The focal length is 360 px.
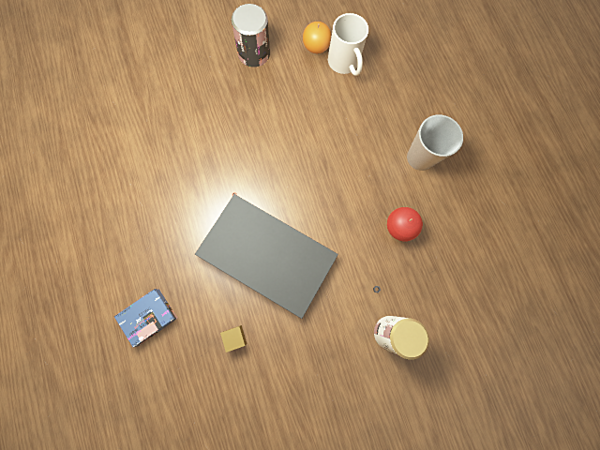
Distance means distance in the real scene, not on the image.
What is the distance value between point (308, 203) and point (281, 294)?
0.20m

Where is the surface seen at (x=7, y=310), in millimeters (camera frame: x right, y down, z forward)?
(-566, 166, 698)

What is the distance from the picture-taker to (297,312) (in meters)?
0.69

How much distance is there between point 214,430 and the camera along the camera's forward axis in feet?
2.19

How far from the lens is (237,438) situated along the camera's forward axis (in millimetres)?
666

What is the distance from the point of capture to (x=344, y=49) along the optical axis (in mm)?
756

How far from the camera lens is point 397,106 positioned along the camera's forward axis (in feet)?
2.70

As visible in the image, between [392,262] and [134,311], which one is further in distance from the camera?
[392,262]

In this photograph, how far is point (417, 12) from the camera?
0.88 m

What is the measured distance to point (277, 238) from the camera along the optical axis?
2.361ft

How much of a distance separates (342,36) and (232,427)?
2.770 ft

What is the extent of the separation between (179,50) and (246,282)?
1.839 feet

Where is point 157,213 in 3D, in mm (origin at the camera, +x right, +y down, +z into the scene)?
(-298, -24, 750)

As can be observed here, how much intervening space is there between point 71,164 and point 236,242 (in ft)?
1.30

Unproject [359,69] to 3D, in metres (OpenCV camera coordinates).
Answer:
(0.127, -0.332, 0.771)

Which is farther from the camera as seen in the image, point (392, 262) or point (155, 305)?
point (392, 262)

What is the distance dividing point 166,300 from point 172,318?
1.90 inches

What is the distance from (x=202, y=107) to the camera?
0.80 m

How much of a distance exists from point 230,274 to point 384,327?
306 millimetres

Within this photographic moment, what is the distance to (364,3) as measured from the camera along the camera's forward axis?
87.8 centimetres
